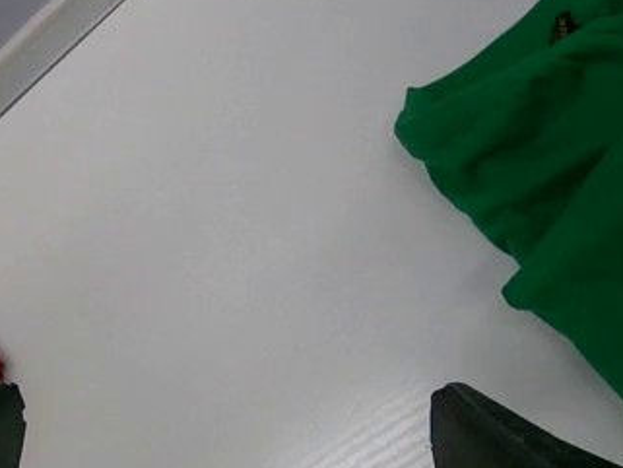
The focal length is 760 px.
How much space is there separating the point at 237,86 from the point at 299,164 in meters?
0.055

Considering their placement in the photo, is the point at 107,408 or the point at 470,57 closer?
the point at 470,57

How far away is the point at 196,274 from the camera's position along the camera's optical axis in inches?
15.06

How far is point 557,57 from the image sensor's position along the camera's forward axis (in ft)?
0.999

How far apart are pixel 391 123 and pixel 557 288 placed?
0.114m

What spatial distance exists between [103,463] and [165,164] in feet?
0.528

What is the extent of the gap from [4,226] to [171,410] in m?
0.152

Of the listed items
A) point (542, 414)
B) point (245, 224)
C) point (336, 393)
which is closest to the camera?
point (542, 414)

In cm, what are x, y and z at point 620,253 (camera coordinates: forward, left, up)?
(28.4, -11.1, -0.8)

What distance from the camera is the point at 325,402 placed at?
34.9 cm

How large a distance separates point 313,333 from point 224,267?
0.058m

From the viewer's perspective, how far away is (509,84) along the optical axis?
1.015ft

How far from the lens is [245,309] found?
371 millimetres

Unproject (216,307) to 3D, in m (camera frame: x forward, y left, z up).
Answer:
(0.376, 0.048, -0.037)

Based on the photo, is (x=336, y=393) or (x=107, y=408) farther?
(x=107, y=408)

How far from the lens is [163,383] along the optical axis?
14.96 inches

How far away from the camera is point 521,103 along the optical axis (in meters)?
0.308

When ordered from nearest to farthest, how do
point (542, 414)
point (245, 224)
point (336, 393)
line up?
1. point (542, 414)
2. point (336, 393)
3. point (245, 224)

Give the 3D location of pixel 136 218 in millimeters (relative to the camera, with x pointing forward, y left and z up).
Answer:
(400, 93, 8)

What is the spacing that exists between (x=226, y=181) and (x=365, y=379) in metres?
0.121

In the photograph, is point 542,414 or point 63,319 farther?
point 63,319

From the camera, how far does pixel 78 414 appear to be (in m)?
0.394

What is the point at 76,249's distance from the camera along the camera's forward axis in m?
0.410
